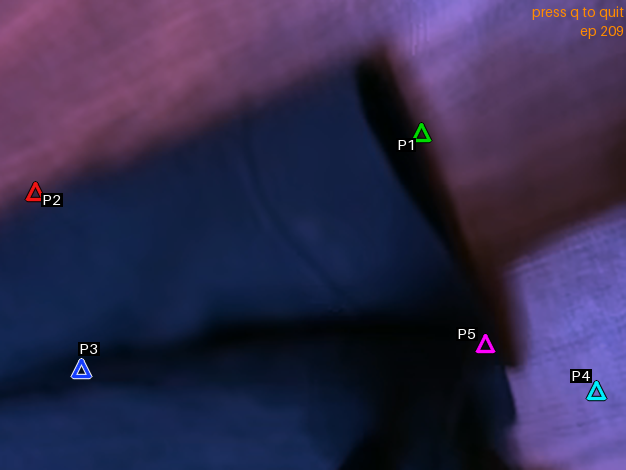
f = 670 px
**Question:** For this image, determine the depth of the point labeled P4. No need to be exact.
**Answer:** Close to 11 cm.

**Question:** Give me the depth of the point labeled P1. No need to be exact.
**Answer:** Somewhere near 10 cm.

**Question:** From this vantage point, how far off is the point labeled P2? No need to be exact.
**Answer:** Around 15 cm.

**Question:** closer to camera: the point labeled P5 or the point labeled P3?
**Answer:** The point labeled P5, I think.

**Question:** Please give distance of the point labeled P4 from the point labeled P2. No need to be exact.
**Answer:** 12 cm or so.

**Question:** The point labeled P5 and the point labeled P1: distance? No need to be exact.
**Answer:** Approximately 4 cm.

